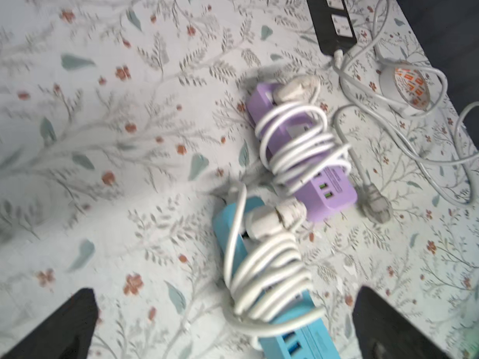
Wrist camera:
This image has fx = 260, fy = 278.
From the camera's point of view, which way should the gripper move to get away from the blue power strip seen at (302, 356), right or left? left
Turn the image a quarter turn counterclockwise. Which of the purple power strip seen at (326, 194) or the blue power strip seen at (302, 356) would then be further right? the blue power strip
